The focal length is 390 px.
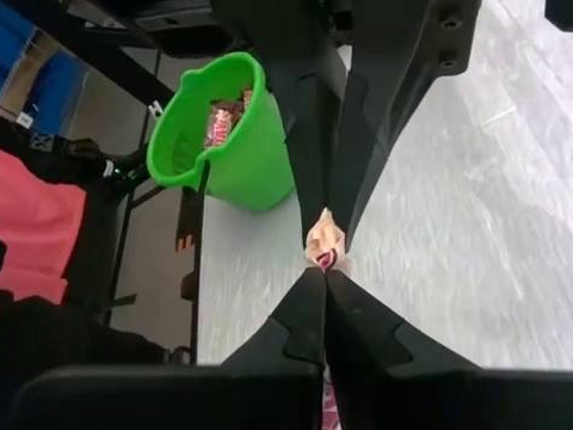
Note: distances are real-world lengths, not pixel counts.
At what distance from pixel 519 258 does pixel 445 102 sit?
0.601 feet

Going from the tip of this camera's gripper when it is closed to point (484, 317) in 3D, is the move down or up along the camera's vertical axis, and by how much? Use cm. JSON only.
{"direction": "down", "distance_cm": 5.9}

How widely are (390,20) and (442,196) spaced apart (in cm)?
28.3

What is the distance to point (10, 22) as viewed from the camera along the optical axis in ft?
10.055

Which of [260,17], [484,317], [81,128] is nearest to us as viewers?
[260,17]

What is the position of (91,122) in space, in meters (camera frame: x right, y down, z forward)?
(-1.605, -0.761, 3.194)

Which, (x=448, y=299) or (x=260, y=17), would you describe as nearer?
(x=260, y=17)

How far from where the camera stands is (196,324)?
0.478 metres

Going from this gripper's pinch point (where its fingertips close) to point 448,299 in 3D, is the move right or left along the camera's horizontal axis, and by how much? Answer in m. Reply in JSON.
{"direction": "right", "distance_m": 0.121}

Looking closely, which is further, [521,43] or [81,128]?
[81,128]

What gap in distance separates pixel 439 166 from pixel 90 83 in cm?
402.6

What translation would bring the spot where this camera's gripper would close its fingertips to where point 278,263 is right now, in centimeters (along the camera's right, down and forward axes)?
(-2.0, 3.6, 33.3)

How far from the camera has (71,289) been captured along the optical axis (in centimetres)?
208.5

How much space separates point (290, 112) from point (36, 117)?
360.3cm

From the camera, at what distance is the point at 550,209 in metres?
0.298

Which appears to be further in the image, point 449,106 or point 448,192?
point 449,106

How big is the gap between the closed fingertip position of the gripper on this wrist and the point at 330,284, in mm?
17

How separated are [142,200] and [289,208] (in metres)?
2.315

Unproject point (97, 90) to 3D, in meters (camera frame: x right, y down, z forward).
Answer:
(-1.674, -1.105, 3.435)

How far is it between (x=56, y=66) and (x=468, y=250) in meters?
3.912

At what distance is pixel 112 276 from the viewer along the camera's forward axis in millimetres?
2356

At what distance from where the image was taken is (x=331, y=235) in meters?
0.119

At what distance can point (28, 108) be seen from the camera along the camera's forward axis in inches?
120.65

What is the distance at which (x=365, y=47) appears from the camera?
0.359 ft

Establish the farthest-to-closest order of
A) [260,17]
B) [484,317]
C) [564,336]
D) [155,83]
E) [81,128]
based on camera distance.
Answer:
[81,128] > [155,83] > [484,317] > [564,336] > [260,17]

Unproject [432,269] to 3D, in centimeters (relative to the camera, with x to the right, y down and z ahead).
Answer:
(12.6, 4.7, 33.4)

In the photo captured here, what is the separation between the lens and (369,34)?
10.7 centimetres
